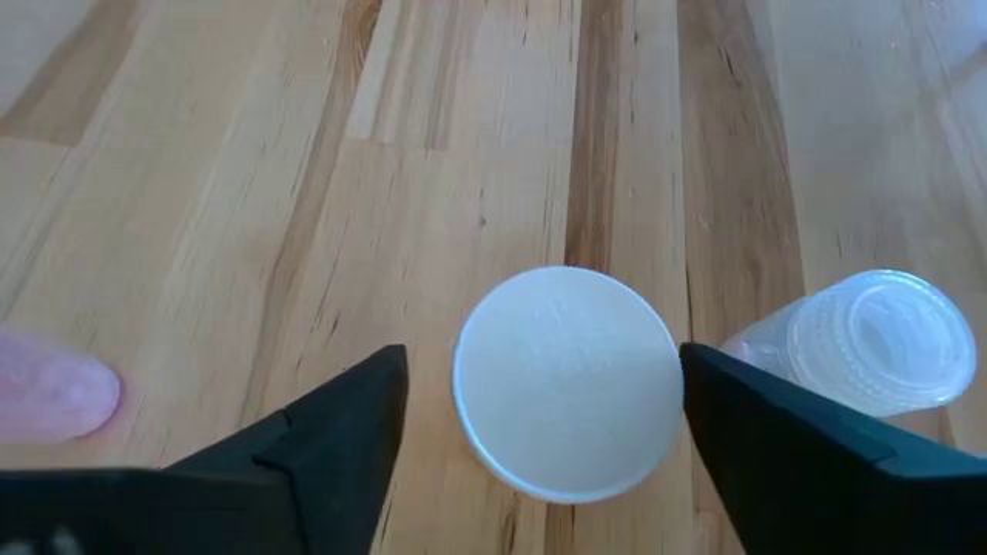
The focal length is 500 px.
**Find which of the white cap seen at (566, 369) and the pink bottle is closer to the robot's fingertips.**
The white cap.

